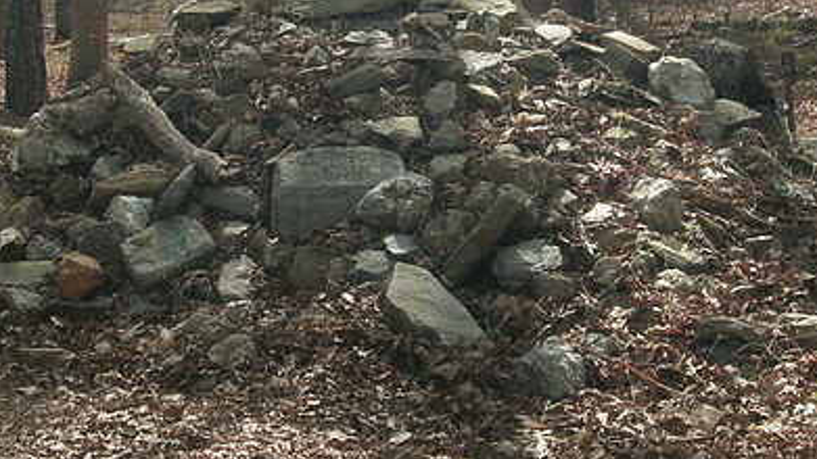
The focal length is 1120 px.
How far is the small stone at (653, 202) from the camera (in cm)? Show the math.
Endpoints: (661, 177), (661, 233)
Real span ~ 26.2 cm
Apparent span = 233 - 177 = 56 px
Depth = focal length * real span / apparent span = 1120 * 26.2 / 56 = 524.0 cm
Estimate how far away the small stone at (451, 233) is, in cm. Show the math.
Endpoints: (461, 209), (426, 254)
Real span ~ 26.4 cm
Apparent span = sqrt((461 - 426)**2 + (254 - 209)**2) = 57 px
Depth = focal length * real span / apparent span = 1120 * 26.4 / 57 = 518.7 cm
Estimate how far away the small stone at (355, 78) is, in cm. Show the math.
Endpoints: (328, 95), (384, 68)
Real span ~ 34.9 cm
Apparent span = sqrt((384 - 328)**2 + (95 - 68)**2) = 62 px
Depth = focal length * real span / apparent span = 1120 * 34.9 / 62 = 630.5 cm
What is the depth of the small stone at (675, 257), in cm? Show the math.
Endpoints: (645, 240), (711, 270)
Real span ~ 31.9 cm
Apparent span = sqrt((711 - 645)**2 + (270 - 240)**2) = 72 px
Depth = focal length * real span / apparent span = 1120 * 31.9 / 72 = 496.2 cm
